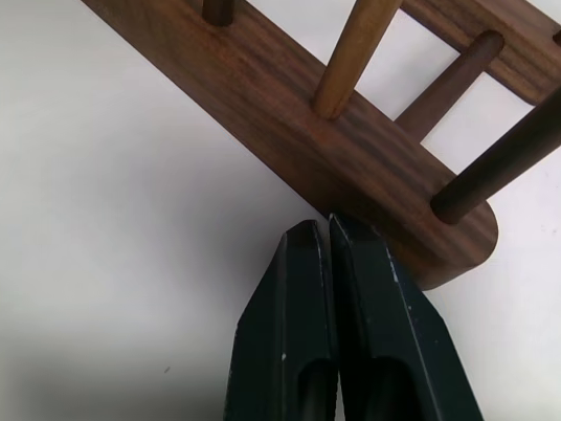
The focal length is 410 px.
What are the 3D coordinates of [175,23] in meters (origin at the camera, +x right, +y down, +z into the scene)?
(-0.027, -0.048, 0.105)

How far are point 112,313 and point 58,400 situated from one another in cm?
1.9

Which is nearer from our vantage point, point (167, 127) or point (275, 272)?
point (275, 272)

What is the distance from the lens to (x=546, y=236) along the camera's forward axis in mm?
122

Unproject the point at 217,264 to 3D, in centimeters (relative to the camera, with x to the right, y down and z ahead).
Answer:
(-1.5, 1.3, 10.0)

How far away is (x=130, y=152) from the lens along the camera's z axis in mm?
108

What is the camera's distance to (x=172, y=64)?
11.7 cm

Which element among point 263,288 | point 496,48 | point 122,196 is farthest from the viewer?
point 496,48

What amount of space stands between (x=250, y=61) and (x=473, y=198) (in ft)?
0.200

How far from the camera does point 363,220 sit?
0.323ft

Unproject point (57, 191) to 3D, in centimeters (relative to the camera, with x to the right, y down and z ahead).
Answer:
(-5.4, -0.5, 9.9)

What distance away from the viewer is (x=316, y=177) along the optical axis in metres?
0.102

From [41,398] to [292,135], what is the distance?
7.6 centimetres

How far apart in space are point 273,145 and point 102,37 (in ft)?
0.214

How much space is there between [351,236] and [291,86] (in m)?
0.042

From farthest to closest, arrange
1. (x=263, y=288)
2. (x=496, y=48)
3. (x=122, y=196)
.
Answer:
(x=496, y=48)
(x=122, y=196)
(x=263, y=288)

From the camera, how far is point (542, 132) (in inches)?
2.64

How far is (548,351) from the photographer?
10.6cm

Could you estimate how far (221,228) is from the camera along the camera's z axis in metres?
0.104

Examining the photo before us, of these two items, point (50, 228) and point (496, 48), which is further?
point (496, 48)

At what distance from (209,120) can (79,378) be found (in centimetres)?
7.2

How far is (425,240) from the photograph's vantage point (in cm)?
9.1

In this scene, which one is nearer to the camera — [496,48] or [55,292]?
[55,292]
